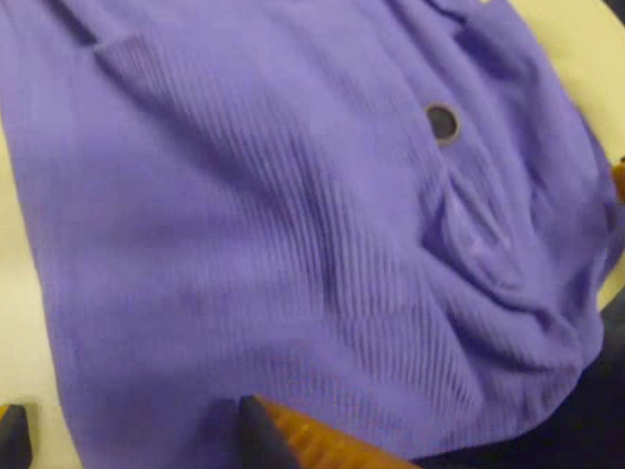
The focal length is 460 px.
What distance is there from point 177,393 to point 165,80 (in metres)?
0.14

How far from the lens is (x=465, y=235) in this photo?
8.58 inches

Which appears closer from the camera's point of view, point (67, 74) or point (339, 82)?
point (67, 74)

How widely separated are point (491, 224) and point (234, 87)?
151mm

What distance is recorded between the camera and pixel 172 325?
16.0cm

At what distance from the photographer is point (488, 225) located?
231 mm

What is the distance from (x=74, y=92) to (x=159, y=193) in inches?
2.57

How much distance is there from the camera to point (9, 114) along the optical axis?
15.6 cm

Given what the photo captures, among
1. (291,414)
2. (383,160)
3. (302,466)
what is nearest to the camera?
(302,466)

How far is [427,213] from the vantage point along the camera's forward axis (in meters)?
0.22

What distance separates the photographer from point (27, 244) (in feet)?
0.49

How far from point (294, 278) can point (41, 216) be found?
0.345ft

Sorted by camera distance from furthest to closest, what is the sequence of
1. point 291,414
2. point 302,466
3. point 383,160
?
point 383,160
point 291,414
point 302,466

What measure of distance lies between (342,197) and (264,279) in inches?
1.90

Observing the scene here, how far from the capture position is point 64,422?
13.9 cm

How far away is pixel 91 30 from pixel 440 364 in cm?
23.5

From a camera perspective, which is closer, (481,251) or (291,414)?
(291,414)

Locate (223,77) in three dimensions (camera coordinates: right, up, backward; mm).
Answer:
(-33, 74, -175)

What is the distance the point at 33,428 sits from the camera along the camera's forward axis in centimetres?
13.4

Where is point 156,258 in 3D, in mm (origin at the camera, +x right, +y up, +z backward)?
(-59, -11, -165)

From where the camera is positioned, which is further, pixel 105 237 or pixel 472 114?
pixel 472 114

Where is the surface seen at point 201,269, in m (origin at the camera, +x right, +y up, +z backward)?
(-0.042, -0.016, -0.170)

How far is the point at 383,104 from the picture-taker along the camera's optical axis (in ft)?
0.74
